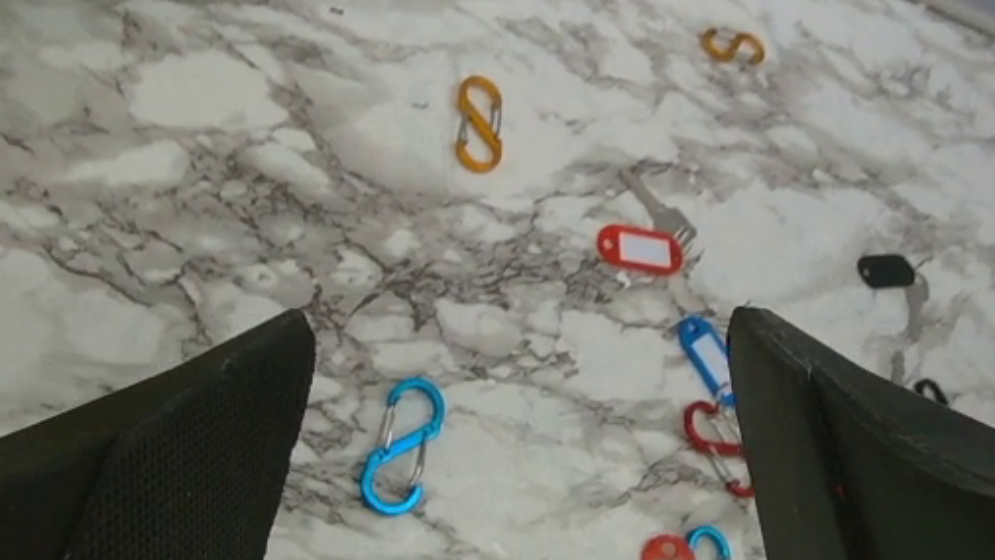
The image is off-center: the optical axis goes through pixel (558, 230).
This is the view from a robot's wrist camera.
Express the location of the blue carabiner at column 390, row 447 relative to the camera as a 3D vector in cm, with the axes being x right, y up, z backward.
(-6.2, -8.0, -28.5)
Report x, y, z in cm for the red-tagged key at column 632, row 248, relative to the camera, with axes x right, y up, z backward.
(3.7, -0.9, -38.4)
